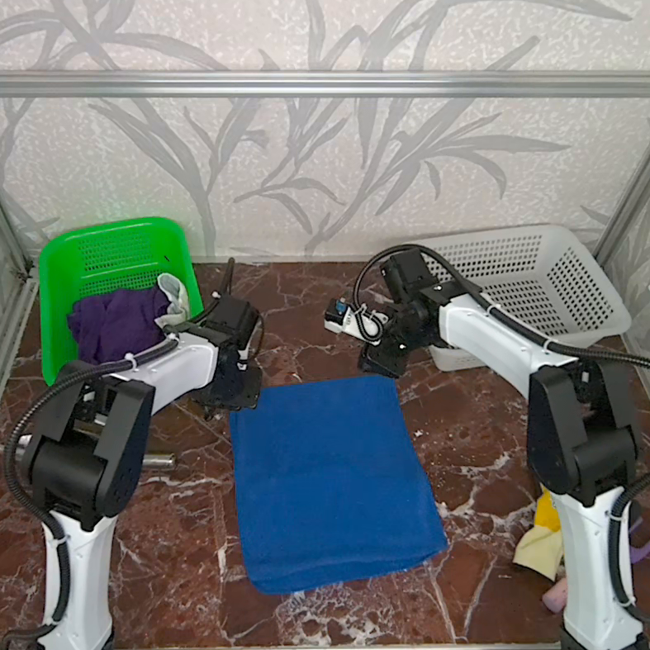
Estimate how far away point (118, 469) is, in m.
0.55
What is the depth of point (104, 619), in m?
0.66
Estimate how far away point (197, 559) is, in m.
0.86
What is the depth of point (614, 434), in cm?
59.0
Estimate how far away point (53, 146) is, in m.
1.07
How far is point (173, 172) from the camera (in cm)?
112.2
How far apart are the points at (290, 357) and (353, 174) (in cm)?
36.0
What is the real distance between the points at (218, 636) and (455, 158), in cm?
86.9
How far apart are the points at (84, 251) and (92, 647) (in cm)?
74.1
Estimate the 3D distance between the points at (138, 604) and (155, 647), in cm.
6.0
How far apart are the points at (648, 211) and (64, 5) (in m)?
1.07
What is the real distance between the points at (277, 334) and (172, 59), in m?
0.50
